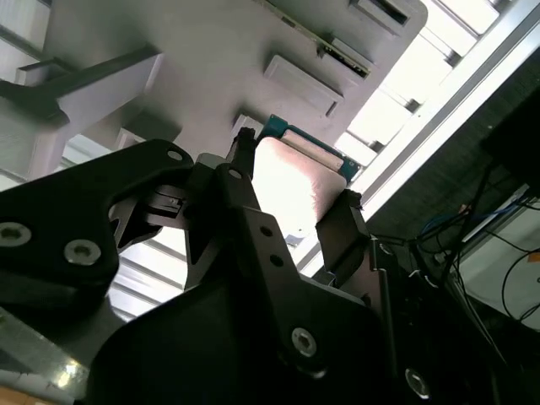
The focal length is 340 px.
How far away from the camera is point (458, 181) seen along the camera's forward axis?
1.197 metres

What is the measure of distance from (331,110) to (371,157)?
0.201 ft

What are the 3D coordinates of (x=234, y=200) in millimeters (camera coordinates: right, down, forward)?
(-10, 0, 95)

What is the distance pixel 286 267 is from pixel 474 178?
1.330 meters

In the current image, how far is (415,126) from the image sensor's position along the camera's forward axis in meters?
0.260

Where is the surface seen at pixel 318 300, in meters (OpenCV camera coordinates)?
(0.012, 0.025, 0.082)

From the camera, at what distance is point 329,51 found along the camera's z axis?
0.211 m

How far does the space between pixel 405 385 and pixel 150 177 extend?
0.078 metres

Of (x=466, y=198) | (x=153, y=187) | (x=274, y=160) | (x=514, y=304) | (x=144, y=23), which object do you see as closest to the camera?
(x=153, y=187)

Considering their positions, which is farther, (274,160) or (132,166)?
(274,160)

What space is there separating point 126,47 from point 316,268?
0.253m

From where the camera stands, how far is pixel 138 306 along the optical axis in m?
0.385

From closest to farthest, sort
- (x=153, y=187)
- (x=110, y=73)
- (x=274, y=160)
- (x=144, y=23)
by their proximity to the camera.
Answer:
(x=153, y=187)
(x=274, y=160)
(x=110, y=73)
(x=144, y=23)

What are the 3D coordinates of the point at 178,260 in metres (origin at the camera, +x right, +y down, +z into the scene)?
(-0.093, 0.061, 0.346)

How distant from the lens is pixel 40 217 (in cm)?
6.6

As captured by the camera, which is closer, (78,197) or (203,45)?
(78,197)

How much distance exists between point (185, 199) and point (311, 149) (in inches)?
2.25

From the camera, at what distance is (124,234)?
0.324 feet

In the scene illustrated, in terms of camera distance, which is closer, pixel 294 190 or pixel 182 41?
pixel 294 190

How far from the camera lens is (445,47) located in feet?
0.752

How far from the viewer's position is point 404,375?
0.066 meters

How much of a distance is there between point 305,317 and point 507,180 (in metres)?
1.362

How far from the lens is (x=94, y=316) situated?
6.4 cm
